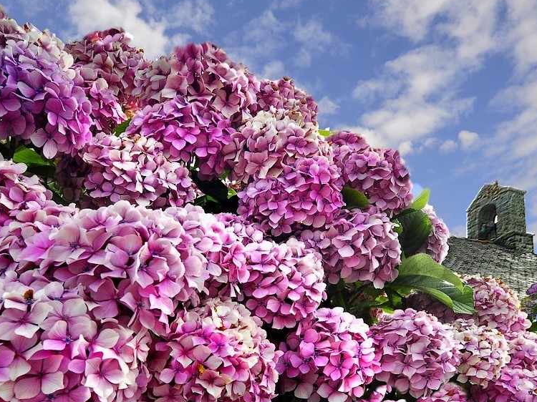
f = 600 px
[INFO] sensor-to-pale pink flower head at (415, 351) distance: 83.9 cm
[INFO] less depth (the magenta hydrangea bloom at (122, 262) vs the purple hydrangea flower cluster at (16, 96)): The magenta hydrangea bloom
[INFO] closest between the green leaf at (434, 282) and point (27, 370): Point (27, 370)
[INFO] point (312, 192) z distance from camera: 88.7 cm
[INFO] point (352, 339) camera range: 76.4 cm
